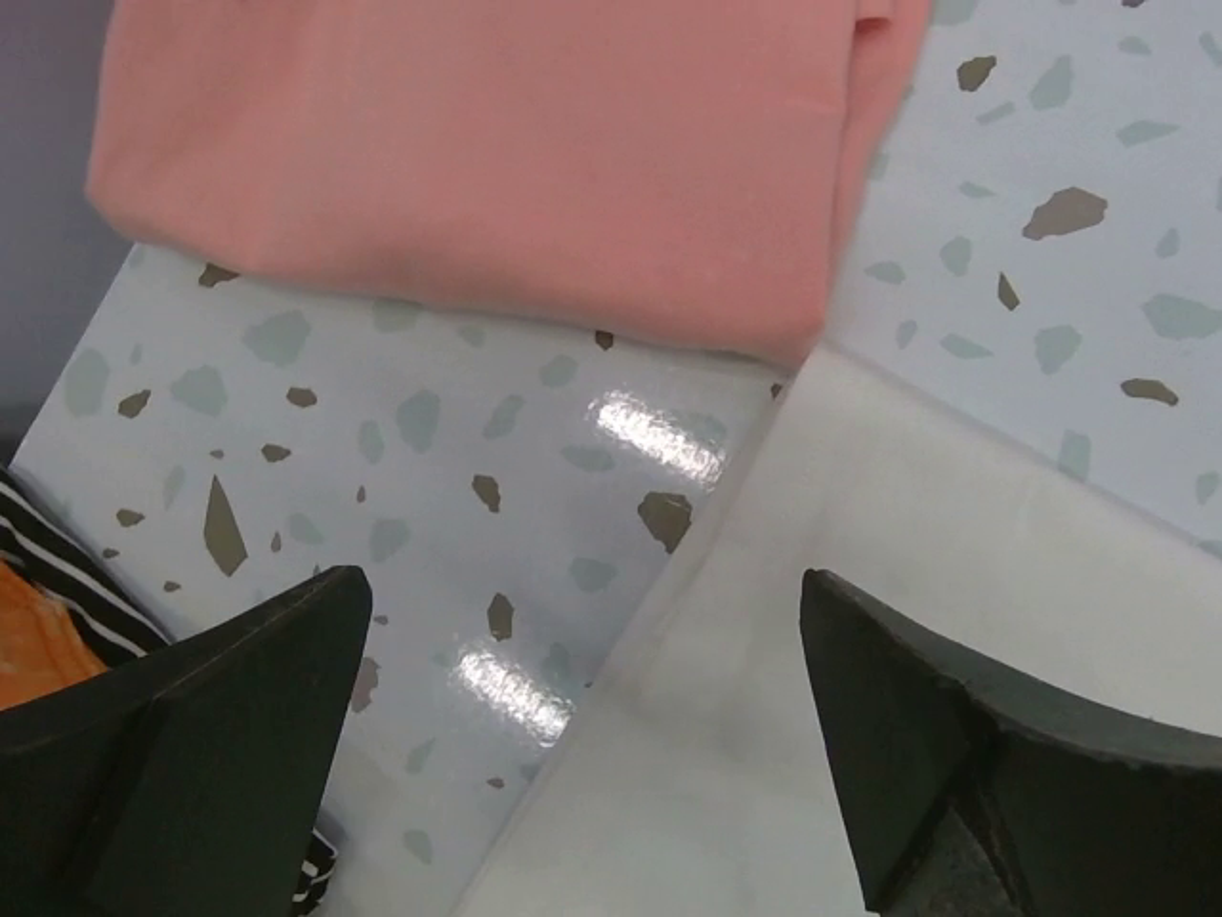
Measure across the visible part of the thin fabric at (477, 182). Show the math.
Actual size ≈ 22.4 cm
Edges: (88, 182), (863, 182)
Apparent size = 863 − 88 = 775 px
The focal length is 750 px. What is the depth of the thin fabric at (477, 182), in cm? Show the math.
Distance from the camera = focal length × actual size ÷ apparent size = 750 × 22.4 ÷ 775 = 21.7 cm
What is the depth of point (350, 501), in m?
0.235
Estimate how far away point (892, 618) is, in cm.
11.4
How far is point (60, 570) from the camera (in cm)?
23.6
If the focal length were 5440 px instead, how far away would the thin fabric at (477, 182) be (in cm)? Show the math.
Distance from the camera = focal length × actual size ÷ apparent size = 5440 × 22.4 ÷ 775 = 157.2 cm
